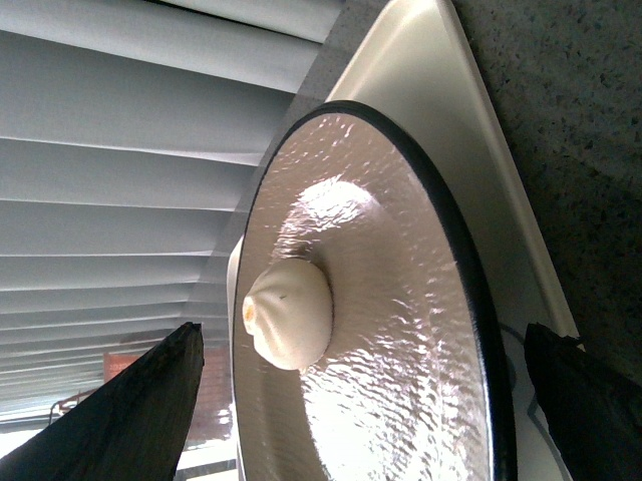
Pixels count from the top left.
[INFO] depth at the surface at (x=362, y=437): 0.170 metres
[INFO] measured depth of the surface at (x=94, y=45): 0.263 metres
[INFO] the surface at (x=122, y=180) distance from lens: 0.446 metres
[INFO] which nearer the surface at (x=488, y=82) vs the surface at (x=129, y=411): the surface at (x=129, y=411)
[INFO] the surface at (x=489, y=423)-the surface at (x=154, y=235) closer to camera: the surface at (x=489, y=423)
